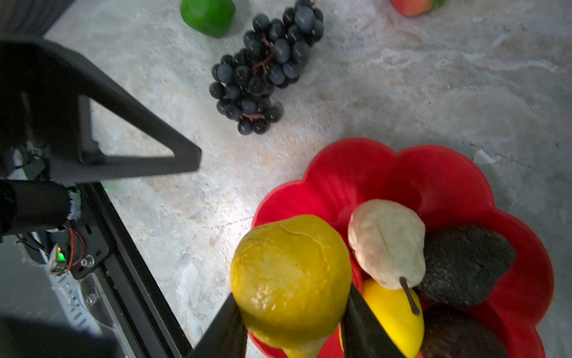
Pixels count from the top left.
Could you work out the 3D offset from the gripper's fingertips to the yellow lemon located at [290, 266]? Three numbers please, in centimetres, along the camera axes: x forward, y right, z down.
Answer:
(-2.5, -0.1, -2.1)
